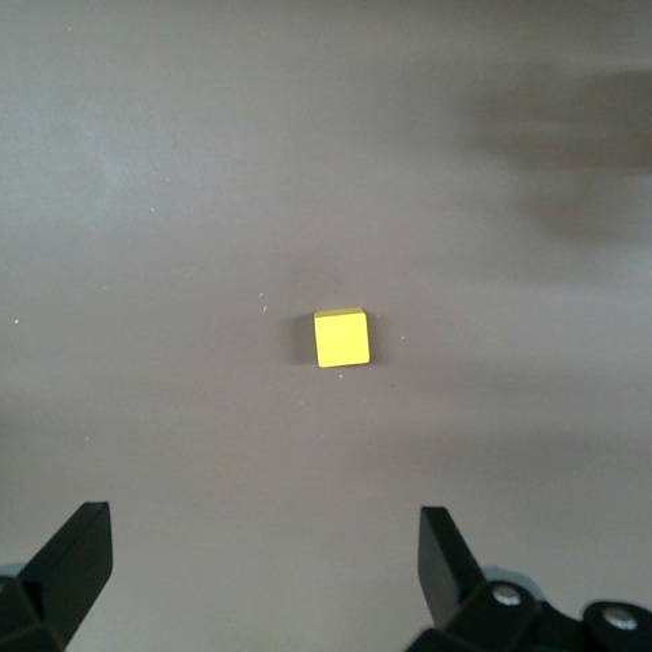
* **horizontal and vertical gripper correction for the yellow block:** 4.7 centimeters to the right and 1.9 centimeters up.
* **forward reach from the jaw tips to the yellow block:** 34.4 centimeters.
